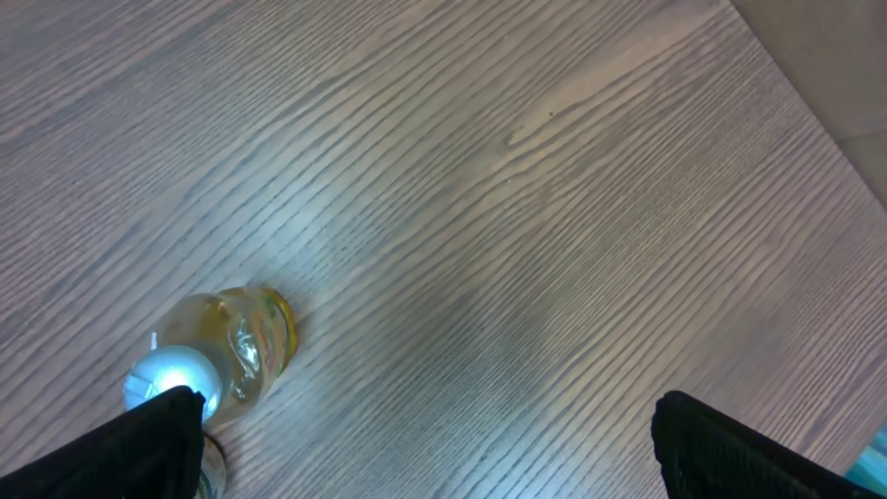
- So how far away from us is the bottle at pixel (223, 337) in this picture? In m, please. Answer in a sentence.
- The range from the camera to the bottle at pixel (223, 337) is 0.191 meters.
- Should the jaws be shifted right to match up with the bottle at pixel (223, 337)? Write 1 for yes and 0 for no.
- 0
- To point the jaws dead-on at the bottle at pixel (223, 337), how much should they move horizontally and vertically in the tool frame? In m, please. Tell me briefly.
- Move 0.092 meters to the left and 0.043 meters down.
